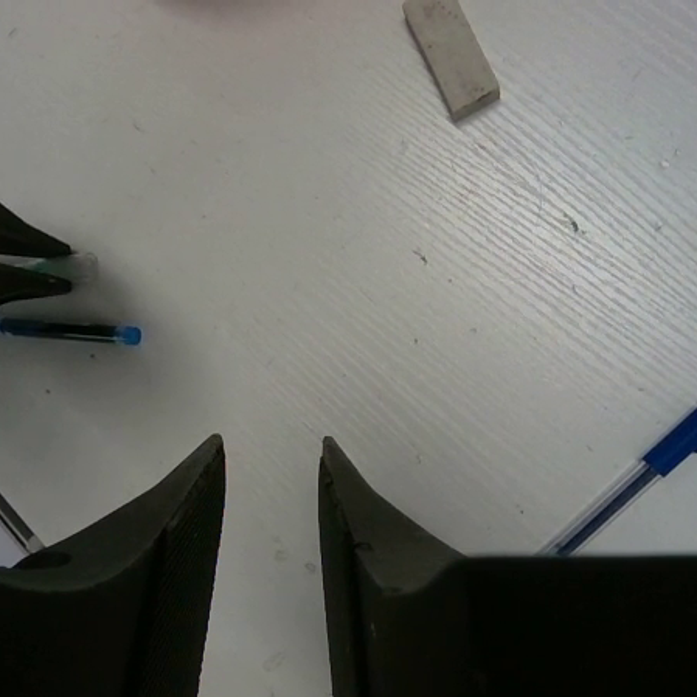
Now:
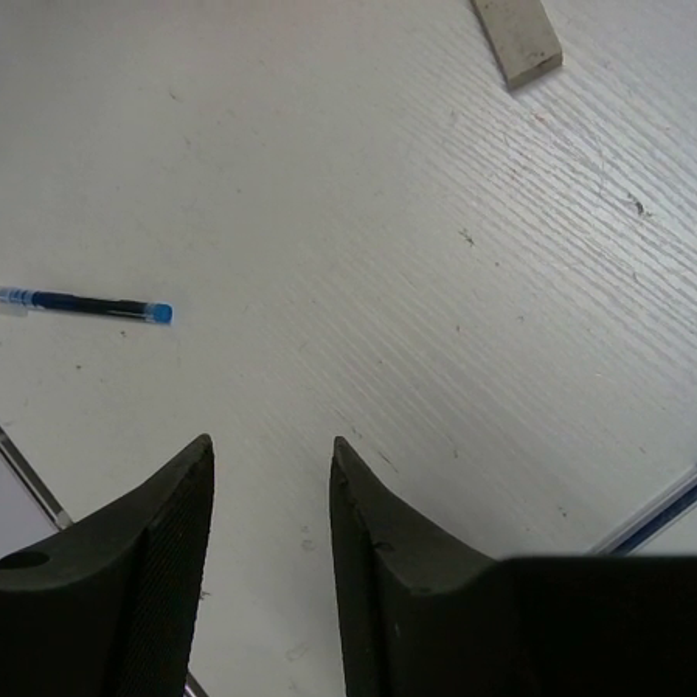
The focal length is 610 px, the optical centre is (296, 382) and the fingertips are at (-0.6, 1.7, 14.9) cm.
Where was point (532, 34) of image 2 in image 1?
[472, 71]
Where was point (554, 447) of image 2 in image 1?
[510, 449]
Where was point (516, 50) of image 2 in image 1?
[458, 85]
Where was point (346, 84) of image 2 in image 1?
[304, 116]
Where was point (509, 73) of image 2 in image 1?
[453, 106]
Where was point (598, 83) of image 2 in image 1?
[532, 114]
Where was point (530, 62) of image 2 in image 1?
[471, 96]
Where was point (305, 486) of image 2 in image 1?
[276, 498]
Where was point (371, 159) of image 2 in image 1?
[329, 185]
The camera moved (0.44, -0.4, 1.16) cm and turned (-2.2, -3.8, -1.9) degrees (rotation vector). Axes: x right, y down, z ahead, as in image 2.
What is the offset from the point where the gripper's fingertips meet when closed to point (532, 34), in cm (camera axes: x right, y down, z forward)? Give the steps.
Same point in image 1: (472, 71)
Lens distortion: small
Corrected for the turn = (472, 71) rotated by (2.2, 3.8, 1.9) degrees = (532, 40)
Parallax in y = 40 - 34 = 6 px, too small to triangulate
Depth ≈ 22.5 cm
Right of the camera ≈ 8.8 cm
Down from the camera ≈ -13.0 cm
From the fingertips = (right, down, depth) - fingertips = (8.8, -13.0, 22.5) - (-0.6, 1.7, 14.9) = (9.4, -14.7, 7.6) cm
Would closing now pinch that exact spot? no
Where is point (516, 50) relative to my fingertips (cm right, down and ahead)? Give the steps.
Same point in image 1: (458, 85)
Lens distortion: small
Corrected for the turn = (458, 85) rotated by (2.2, 3.8, 1.9) degrees = (517, 55)
Parallax in y = 55 - 50 = 5 px, too small to triangulate
Depth ≈ 22.7 cm
Right of the camera ≈ 8.3 cm
Down from the camera ≈ -12.5 cm
From the fingertips = (right, down, depth) - fingertips = (8.3, -12.5, 22.7) - (-0.6, 1.7, 14.9) = (8.9, -14.2, 7.8) cm
Would closing now pinch that exact spot? no
